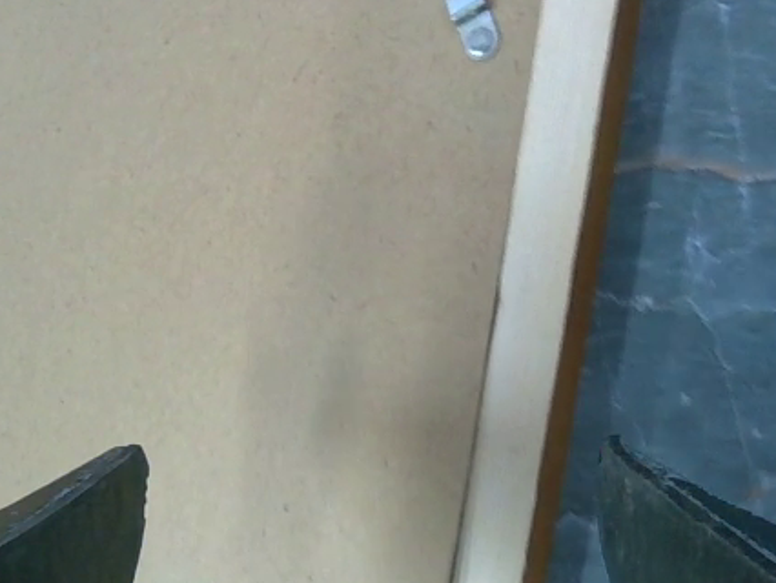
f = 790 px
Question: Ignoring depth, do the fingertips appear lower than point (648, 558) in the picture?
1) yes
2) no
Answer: 2

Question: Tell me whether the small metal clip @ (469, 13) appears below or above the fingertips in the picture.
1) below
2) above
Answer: 2

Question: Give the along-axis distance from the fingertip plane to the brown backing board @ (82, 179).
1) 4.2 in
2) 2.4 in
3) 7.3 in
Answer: 1

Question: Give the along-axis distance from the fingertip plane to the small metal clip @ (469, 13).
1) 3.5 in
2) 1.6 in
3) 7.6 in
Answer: 1

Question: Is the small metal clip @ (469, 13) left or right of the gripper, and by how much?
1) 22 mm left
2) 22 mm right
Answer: 2

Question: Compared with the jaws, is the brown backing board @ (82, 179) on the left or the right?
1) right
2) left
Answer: 2

